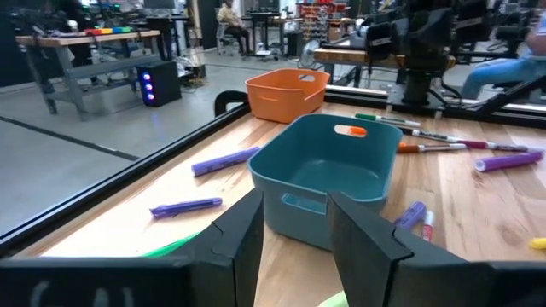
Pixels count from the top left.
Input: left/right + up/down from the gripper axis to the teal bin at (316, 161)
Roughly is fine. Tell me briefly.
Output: Shift 0.05 metres right and 0.10 metres down.
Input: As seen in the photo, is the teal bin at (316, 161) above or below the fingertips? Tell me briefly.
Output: The teal bin at (316, 161) appears above the fingertips in the photo.
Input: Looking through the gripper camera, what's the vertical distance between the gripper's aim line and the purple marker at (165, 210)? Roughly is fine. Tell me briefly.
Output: A correction of 0.12 metres down.
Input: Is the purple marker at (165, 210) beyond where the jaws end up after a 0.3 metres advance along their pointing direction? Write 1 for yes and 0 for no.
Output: 0
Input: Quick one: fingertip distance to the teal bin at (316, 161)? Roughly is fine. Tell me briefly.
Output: Distance is 0.33 metres.
